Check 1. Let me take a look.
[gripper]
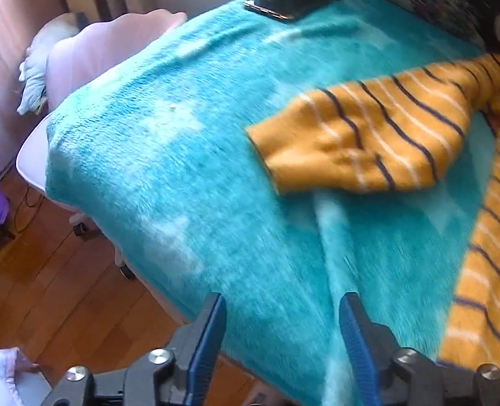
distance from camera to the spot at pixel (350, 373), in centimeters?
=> 12.5 centimeters
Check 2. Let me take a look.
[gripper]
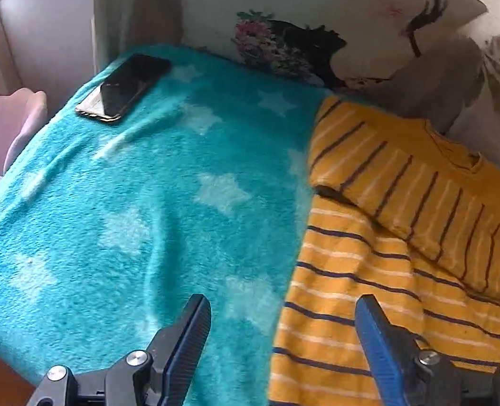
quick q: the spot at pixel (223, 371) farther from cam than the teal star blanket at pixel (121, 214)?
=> no
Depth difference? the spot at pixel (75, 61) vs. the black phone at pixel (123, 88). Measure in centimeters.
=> 24.3 centimeters
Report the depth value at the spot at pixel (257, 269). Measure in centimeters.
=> 24.9 centimeters
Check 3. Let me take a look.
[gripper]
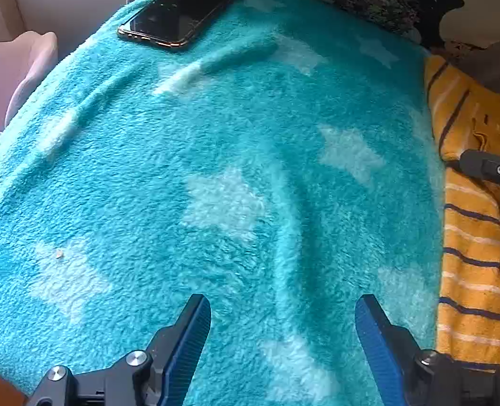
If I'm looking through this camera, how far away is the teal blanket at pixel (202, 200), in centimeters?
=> 17.5 centimeters
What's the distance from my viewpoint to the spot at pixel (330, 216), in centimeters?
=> 18.1 centimeters
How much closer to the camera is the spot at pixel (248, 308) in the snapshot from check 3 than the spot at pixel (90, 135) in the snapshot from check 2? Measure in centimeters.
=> 16.1 centimeters
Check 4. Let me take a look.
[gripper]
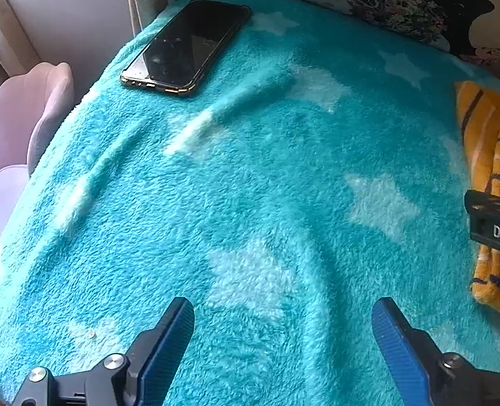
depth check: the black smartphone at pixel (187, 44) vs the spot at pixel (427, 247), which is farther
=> the black smartphone at pixel (187, 44)
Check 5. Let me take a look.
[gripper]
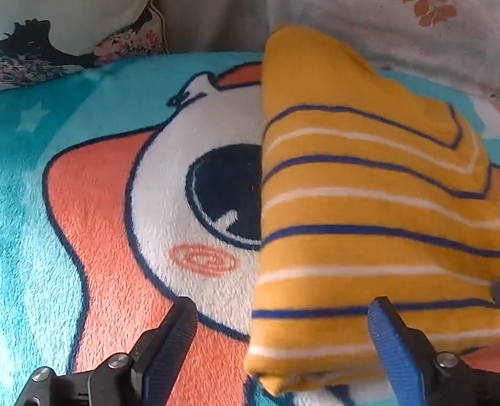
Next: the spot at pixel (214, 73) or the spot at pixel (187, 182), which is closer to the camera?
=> the spot at pixel (187, 182)
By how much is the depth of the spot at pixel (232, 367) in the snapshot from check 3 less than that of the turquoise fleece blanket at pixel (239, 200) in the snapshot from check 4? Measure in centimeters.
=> 5.0 centimeters
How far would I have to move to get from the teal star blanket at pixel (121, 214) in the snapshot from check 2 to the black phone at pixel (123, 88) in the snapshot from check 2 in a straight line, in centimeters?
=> 20.4 centimeters
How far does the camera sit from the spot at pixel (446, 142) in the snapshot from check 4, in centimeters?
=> 20.7 centimeters
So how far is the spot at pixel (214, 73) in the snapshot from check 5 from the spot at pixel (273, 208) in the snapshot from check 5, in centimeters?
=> 19.9 centimeters
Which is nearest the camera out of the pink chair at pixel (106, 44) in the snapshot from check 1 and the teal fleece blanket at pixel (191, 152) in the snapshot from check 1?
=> the teal fleece blanket
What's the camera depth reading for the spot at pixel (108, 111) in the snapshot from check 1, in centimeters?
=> 24.8 centimeters
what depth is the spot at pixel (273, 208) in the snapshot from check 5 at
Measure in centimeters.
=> 16.1 centimeters
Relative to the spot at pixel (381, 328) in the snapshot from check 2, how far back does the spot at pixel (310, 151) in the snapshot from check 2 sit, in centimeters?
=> 23.2 centimeters
